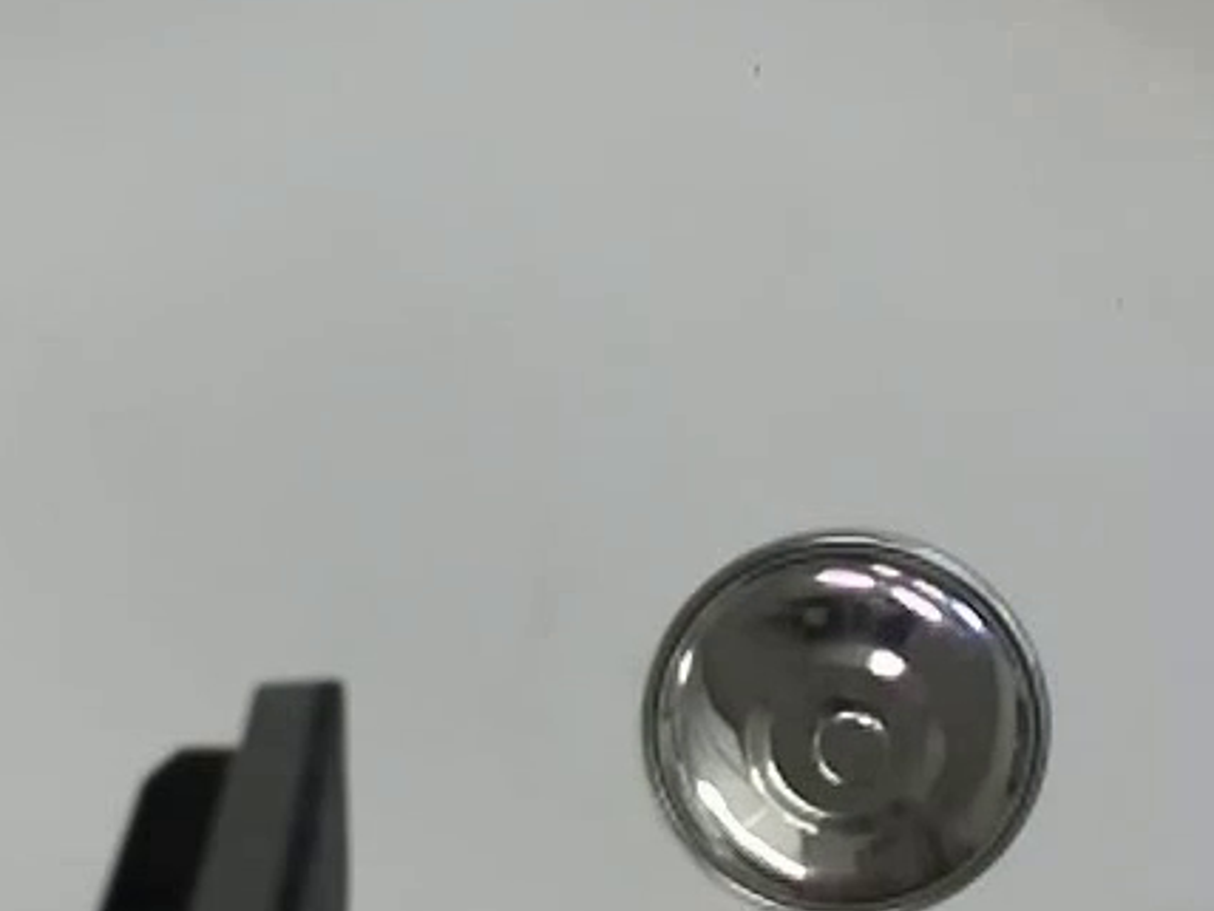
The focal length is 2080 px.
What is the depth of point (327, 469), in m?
0.501
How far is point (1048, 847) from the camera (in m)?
0.493
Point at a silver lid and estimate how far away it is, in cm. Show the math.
Pixel: (843, 753)
Edges: (642, 727), (1048, 727)
Size in the image = 1048 - 642 = 406 px
True size ≈ 9.5 cm
Distance = focal length × true size / size in the image = 2080 × 9.5 / 406 = 48.7 cm
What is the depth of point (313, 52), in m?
0.492
